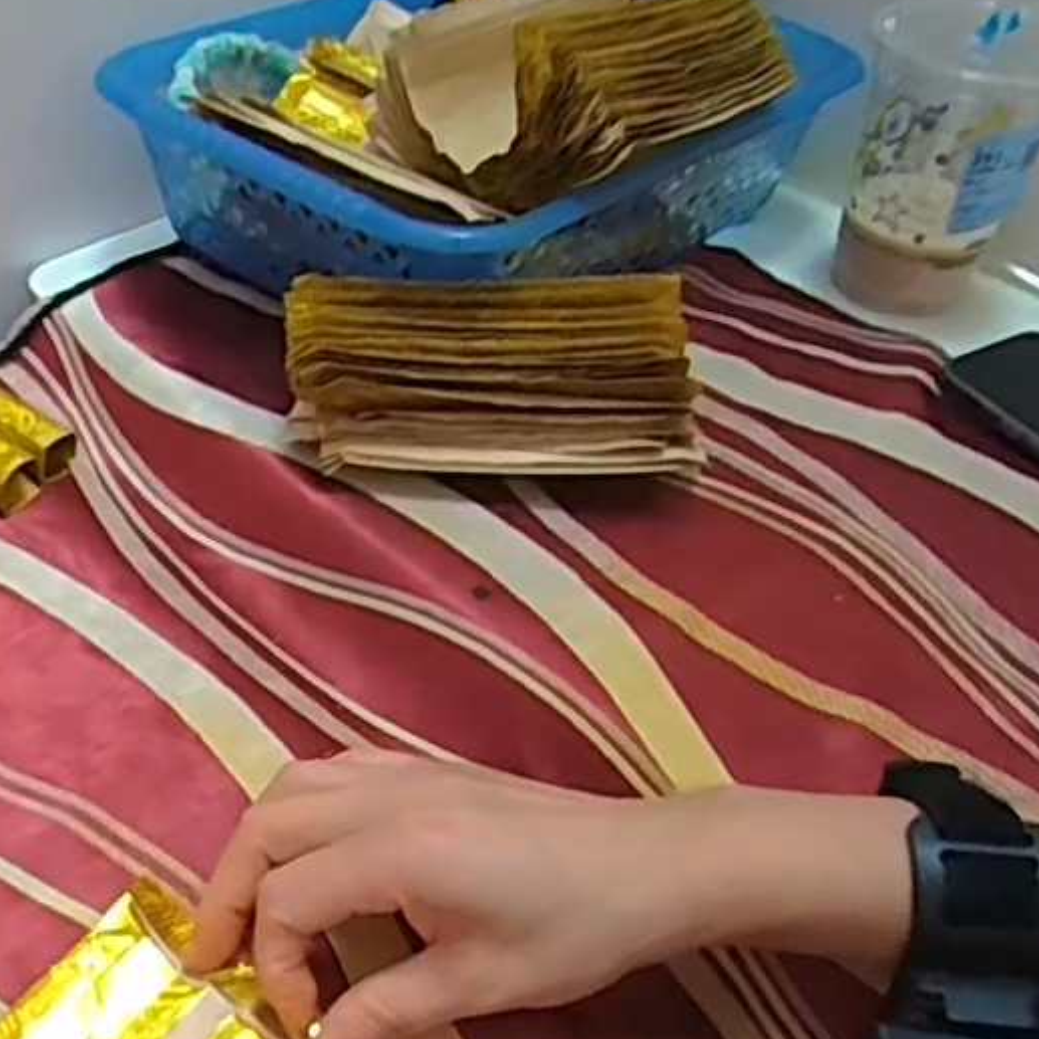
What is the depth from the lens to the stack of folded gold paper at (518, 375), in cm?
45.5
